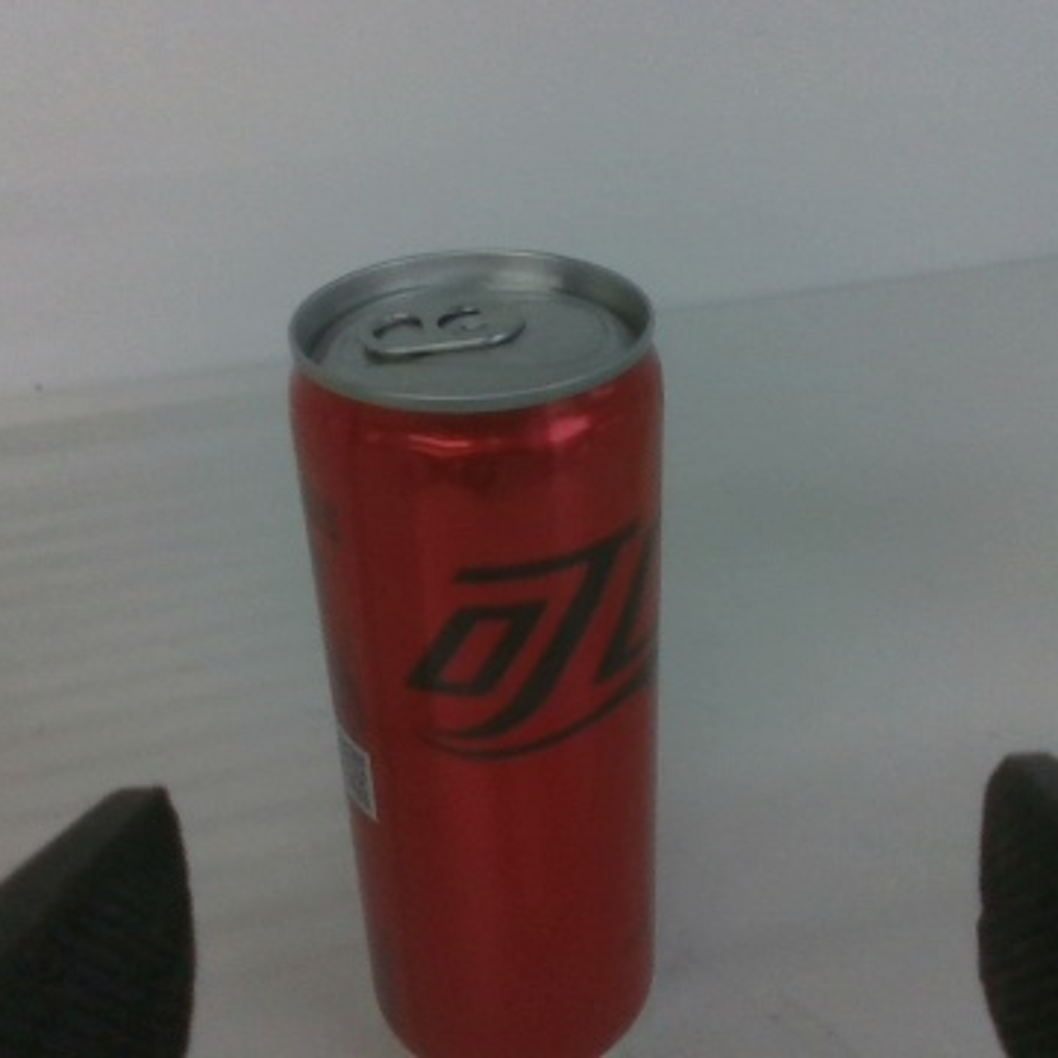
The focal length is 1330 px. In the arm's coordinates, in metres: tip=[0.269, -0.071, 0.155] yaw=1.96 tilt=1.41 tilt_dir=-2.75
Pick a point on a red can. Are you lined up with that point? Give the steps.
Red can: pixel (483, 648)
Going straight down, the gripper lands: below the image
Offset right in the image ≈ -0.012 m
Offset up in the image ≈ 0.068 m
Image right, in the arm's axes = (cos(yaw), sin(yaw)) = (cos(1.96), sin(1.96)) = (-0.379, 0.925)
Image up, in the arm's axes = (-sin(yaw), cos(yaw)) = (-0.925, -0.379)
Move = offset right × image right + offset up × image up = -0.012 × (-0.379, 0.925) + 0.068 × (-0.925, -0.379) = (-0.058, -0.037) m
New position = tip + move = (0.269, -0.071) + (-0.058, -0.037) = (0.211, -0.108) m
Length of the move = √((-0.058)² + (-0.037)²) = 0.069 m
Lined up (within 0.02 m)? 0.069 ≥ 0.02, so no
